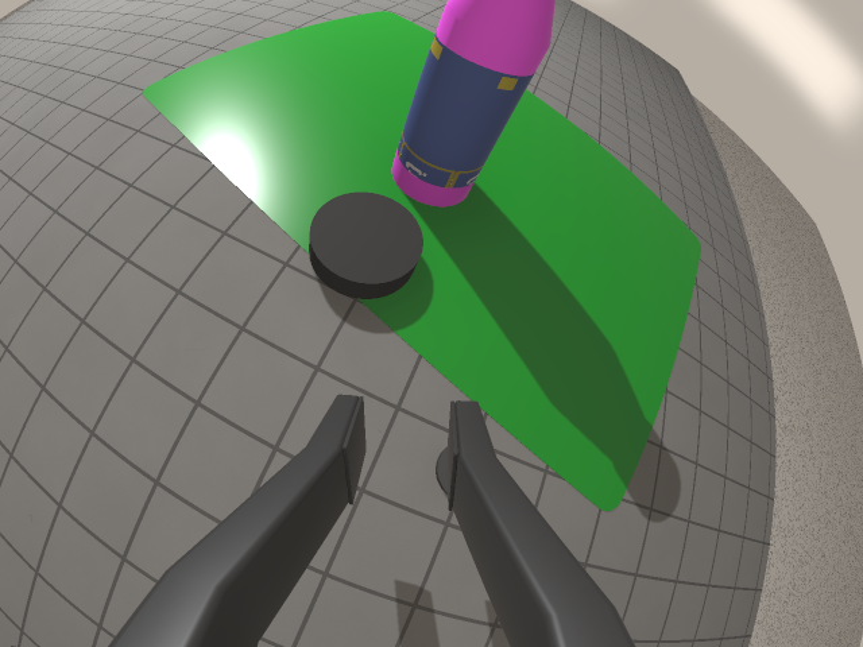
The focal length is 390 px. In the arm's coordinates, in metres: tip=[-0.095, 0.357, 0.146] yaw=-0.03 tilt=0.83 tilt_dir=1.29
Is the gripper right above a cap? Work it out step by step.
Cap: pixel (364, 244)
Going straight down, the gripper lands at: (378, 447)
Offset right in the picture ≈ -0.016 m
Offset up in the picture ≈ 0.082 m
Picture right, in the arm's axes = (cos(yaw), sin(yaw)) = (cos(-0.03), sin(-0.03)) = (1.000, -0.030)
Picture up, in the arm's axes = (-sin(yaw), cos(yaw)) = (0.030, 1.000)
Move = offset right * picture right + offset up * picture up = -0.016 * (1.000, -0.030) + 0.082 * (0.030, 1.000) = (-0.014, 0.082) m
Goal = tip + move = (-0.095, 0.357) + (-0.014, 0.082) = (-0.109, 0.439) m
Length of the move = sqrt((-0.014)^2 + 0.082^2) = 0.083 m
Lined up (within 0.02 m)? 0.083 >= 0.02, so no
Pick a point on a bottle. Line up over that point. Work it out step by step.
Bottle: pixel (468, 93)
Going straight down, the gripper lands at: (378, 447)
Offset right in the picture ≈ 0.010 m
Offset up in the picture ≈ 0.126 m
Picture right, in the arm's axes = (cos(yaw), sin(yaw)) = (cos(-0.03), sin(-0.03)) = (1.000, -0.030)
Picture up, in the arm's axes = (-sin(yaw), cos(yaw)) = (0.030, 1.000)
Move = offset right * picture right + offset up * picture up = 0.010 * (1.000, -0.030) + 0.126 * (0.030, 1.000) = (0.014, 0.126) m
Goal = tip + move = (-0.095, 0.357) + (0.014, 0.126) = (-0.081, 0.483) m
Length of the move = sqrt(0.014^2 + 0.126^2) = 0.127 m
Lined up before moving (within 0.02 m)? 0.127 >= 0.02, so no
